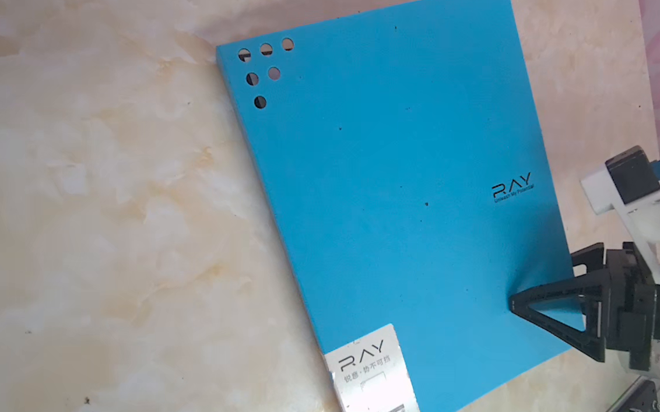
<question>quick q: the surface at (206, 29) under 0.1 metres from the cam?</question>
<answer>No</answer>
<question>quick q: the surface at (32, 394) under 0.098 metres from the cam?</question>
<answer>No</answer>
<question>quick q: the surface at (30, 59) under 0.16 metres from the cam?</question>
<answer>No</answer>
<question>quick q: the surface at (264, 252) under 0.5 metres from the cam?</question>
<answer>Yes</answer>
